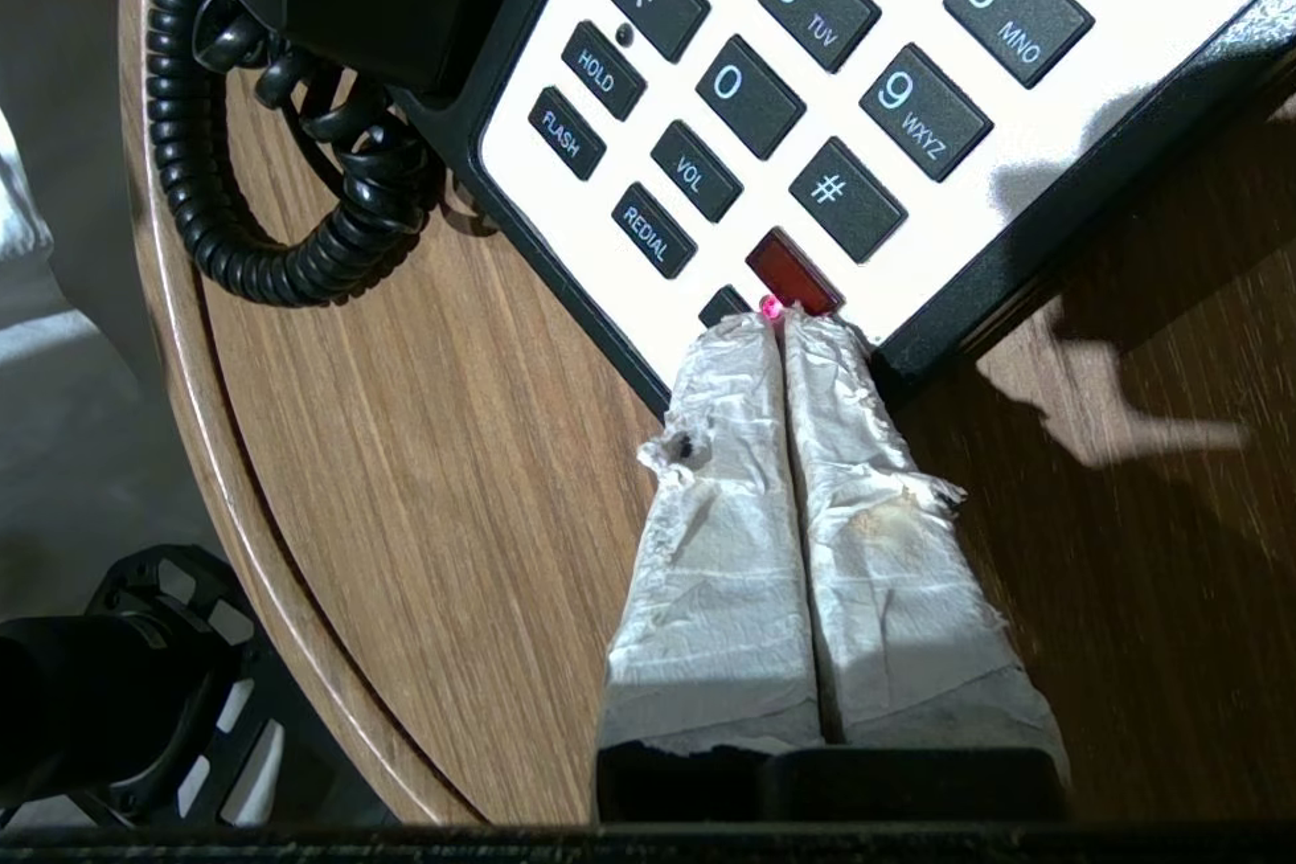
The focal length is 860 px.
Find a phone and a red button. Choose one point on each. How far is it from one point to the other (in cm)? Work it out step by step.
Phone: at (767, 109), depth ≈ 11.8 cm
Red button: at (779, 265), depth ≈ 12.4 cm
Offset in the image plane ≈ 2.1 cm
Depth offset = 12.4 - 11.8 = 0.6 cm
Total distance = sqrt(offset in the image plane^2 + depth offset^2) = sqrt(2.1^2 + 0.6^2) = 2.2 cm
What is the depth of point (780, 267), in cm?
12.4
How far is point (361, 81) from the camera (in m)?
0.160
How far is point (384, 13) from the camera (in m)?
0.134
